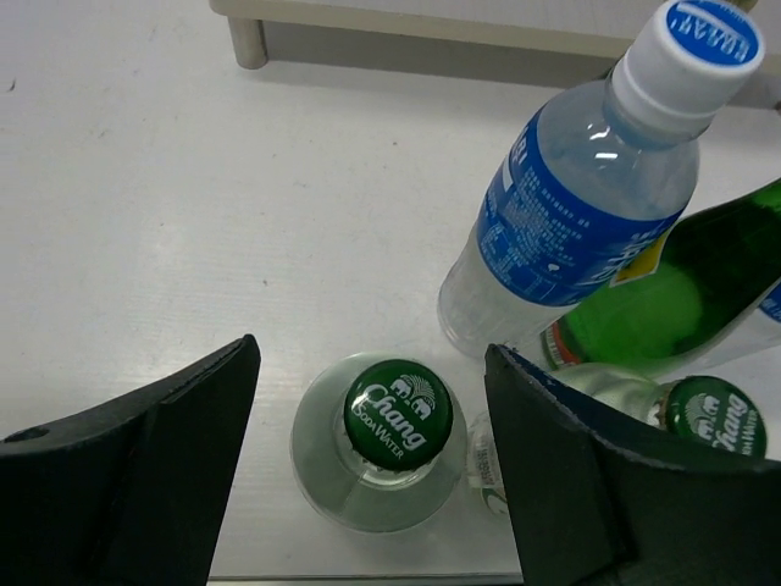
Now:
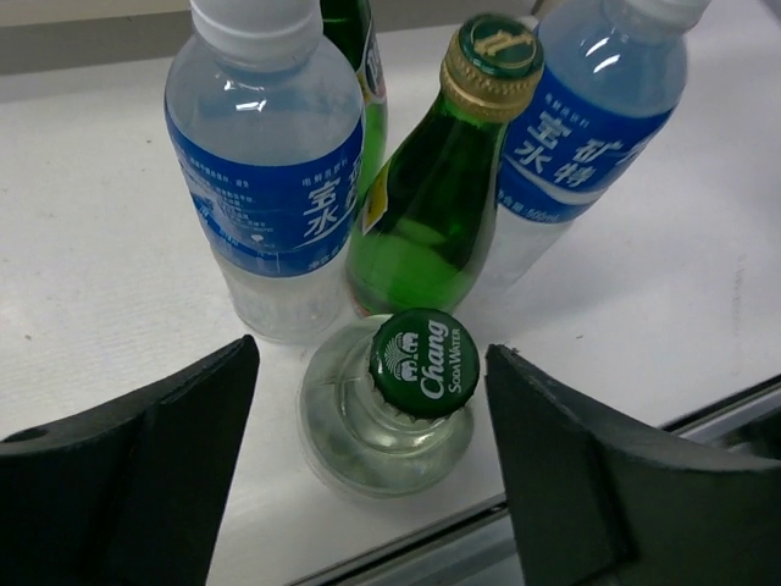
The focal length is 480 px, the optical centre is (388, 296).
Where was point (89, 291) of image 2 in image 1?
[320, 258]
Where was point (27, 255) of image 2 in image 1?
[279, 214]
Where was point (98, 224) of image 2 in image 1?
[339, 203]
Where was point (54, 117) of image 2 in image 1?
[324, 104]
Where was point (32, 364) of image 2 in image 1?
[263, 305]
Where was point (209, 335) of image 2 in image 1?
[409, 327]
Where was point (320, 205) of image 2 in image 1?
[623, 257]
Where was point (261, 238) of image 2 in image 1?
[557, 269]
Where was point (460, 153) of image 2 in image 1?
[770, 246]
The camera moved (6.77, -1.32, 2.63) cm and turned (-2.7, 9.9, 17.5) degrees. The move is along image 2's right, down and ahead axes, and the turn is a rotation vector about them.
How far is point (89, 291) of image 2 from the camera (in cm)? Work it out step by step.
Same point in image 1: (320, 258)
Lens distortion: small
Corrected for the turn = (320, 258) rotated by (2.7, -9.9, -17.5) degrees = (221, 270)
Parallax in x = 221 - 89 = 132 px
Pixels from centre = 221 - 388 = -167 px
Depth = (focal length · move right - pixels from centre · move ahead) / parallax = (480 · 6.77 - (-167) · 2.63) / 132 = (3249.6 - (-439.21)) / 132 = 3688.81 / 132 = 27.9 cm
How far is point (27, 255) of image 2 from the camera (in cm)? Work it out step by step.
Same point in image 1: (279, 214)
Lens distortion: small
Corrected for the turn = (279, 214) rotated by (2.7, -9.9, -17.5) degrees = (162, 237)
Parallax in x = 162 - 27 = 135 px
Pixels from centre = 162 - 388 = -226 px
Depth = (focal length · move right - pixels from centre · move ahead) / parallax = (480 · 6.77 - (-226) · 2.63) / 135 = (3249.6 - (-594.38)) / 135 = 3843.98 / 135 = 28.5 cm
